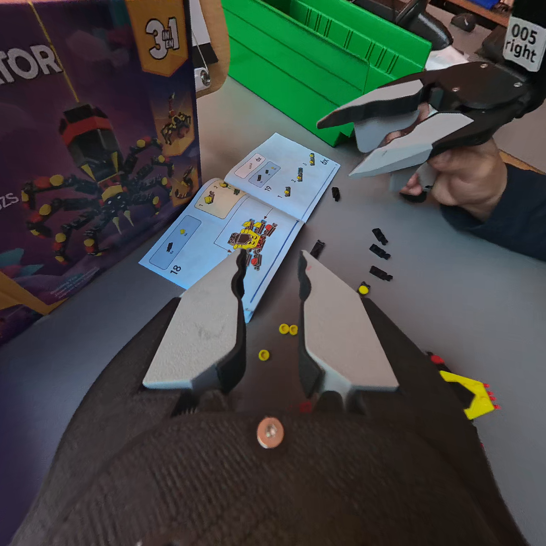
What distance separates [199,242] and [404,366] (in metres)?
0.175

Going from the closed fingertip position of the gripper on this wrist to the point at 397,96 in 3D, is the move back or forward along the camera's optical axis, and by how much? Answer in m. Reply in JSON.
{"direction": "forward", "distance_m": 0.065}

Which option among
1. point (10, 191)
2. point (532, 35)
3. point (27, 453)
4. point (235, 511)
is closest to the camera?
point (235, 511)

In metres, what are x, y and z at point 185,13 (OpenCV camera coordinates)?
(-0.047, -0.138, 0.122)

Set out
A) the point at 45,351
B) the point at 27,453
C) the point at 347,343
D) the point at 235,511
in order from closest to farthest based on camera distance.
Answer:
1. the point at 235,511
2. the point at 347,343
3. the point at 27,453
4. the point at 45,351

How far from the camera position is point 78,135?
112 millimetres

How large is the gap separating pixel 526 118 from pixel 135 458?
864mm

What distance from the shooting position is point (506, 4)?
1675mm

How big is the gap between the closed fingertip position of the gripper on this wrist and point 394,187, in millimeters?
158

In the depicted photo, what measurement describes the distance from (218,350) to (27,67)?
12.7cm

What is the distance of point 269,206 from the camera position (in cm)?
23.1

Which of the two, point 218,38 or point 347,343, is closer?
point 347,343

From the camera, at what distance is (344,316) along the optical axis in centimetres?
8.5

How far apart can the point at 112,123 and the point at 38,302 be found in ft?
0.390

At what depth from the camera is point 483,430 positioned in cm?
17.6

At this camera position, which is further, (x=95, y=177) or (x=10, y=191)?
(x=95, y=177)

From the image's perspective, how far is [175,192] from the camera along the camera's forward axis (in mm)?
193

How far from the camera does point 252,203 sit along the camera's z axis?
22.2 centimetres

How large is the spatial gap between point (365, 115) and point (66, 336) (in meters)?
0.316

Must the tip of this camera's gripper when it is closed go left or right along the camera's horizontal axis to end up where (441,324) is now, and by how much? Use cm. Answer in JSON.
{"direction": "right", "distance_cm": 16.1}

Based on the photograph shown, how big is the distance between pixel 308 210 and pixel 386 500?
0.240 metres

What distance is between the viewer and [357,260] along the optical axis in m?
0.237

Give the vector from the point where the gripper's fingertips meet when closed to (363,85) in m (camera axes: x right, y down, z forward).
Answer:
(0.103, -0.198, 0.108)

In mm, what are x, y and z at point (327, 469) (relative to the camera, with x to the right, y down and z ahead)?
(11, 38, 45)

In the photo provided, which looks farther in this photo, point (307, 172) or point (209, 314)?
point (307, 172)

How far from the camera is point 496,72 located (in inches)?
7.81

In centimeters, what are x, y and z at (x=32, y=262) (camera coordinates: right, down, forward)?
(-13.4, -0.6, 12.8)
